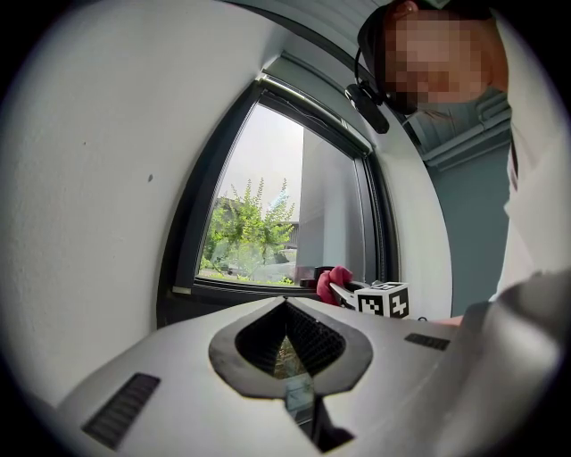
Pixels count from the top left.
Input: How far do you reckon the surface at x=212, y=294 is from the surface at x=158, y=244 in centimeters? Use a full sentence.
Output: The actual distance between the surface at x=212, y=294 and the surface at x=158, y=244 is close to 12.3 centimetres.
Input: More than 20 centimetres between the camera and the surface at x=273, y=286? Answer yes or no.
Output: Yes
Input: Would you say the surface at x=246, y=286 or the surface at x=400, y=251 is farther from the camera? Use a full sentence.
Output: Out of the surface at x=246, y=286 and the surface at x=400, y=251, the one further from the camera is the surface at x=400, y=251.
